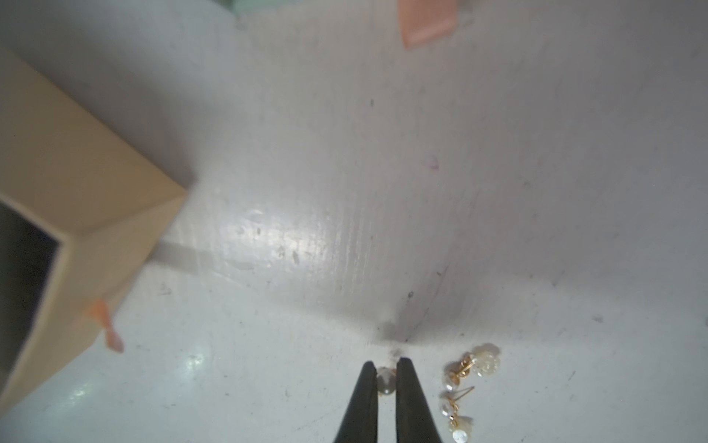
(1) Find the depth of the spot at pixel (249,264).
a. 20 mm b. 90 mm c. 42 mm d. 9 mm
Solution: b
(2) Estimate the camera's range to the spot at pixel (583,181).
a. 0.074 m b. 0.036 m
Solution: a
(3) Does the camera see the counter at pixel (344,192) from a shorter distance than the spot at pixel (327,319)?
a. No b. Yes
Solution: b
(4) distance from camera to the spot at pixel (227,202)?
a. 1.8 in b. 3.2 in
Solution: b
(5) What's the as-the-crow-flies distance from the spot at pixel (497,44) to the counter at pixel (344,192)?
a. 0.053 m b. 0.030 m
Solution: a
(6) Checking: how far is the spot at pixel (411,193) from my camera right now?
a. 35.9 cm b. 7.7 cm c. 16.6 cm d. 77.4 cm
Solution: b
